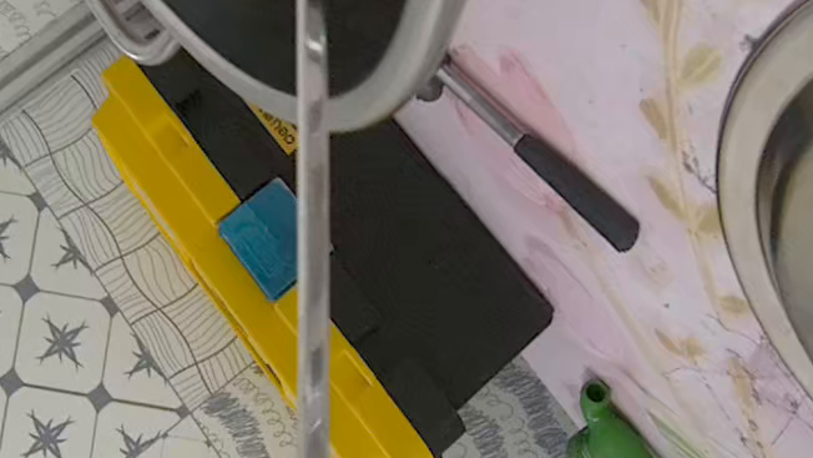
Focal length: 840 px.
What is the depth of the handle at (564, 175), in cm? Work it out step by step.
Real size ≈ 8.1 cm
Opposite edges: (523, 135), (635, 243)
Size in pixels = √((635 - 523)² + (243 - 135)²) = 156 px
Distance from the camera = focal length × real size / size in pixels = 840 × 8.1 / 156 = 43.6 cm
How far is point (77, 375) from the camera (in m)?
0.763
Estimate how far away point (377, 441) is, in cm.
56.6
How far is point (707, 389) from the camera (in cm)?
48.2
